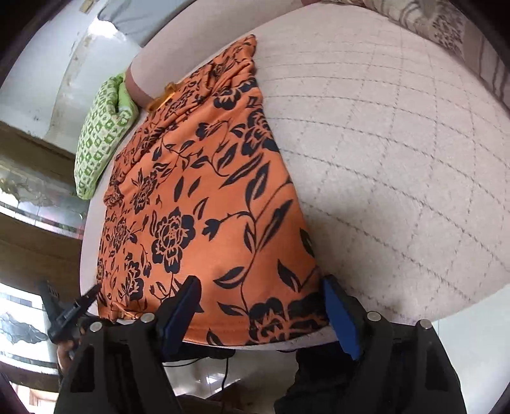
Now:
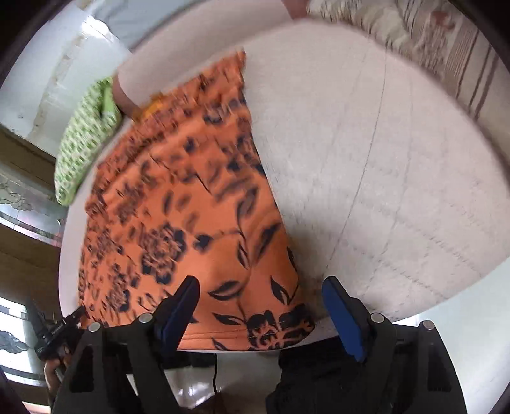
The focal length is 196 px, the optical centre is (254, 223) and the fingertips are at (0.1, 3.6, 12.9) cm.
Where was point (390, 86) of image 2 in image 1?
[408, 60]
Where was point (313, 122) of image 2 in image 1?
[327, 98]
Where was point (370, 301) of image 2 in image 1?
[390, 302]
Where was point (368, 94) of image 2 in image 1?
[385, 69]
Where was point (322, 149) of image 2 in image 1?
[339, 125]
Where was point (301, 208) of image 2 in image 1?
[318, 185]
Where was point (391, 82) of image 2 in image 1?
[408, 57]
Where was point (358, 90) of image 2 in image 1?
[374, 66]
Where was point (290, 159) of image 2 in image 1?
[304, 136]
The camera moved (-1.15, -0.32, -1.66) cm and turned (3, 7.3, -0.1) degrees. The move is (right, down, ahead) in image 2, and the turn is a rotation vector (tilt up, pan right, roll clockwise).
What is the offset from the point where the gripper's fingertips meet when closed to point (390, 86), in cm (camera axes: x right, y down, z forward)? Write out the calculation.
Same point in image 1: (408, 60)
Lens distortion: too large to triangulate
Depth by eye ≈ 14.0 cm
Right of the camera ≈ 15.7 cm
Down from the camera ≈ -15.9 cm
Offset = (right, down, depth) − fingertips = (15.7, -15.9, 14.0) − (0.1, 3.6, 12.9) = (15.6, -19.5, 1.1) cm
Between the fingers? no
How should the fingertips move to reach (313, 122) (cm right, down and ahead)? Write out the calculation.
Same point in image 1: (327, 98)
Lens distortion: too large to triangulate
Depth by eye ≈ 17.1 cm
Right of the camera ≈ 5.9 cm
Down from the camera ≈ -10.2 cm
Offset = (right, down, depth) − fingertips = (5.9, -10.2, 17.1) − (0.1, 3.6, 12.9) = (5.8, -13.8, 4.2) cm
Between the fingers? no
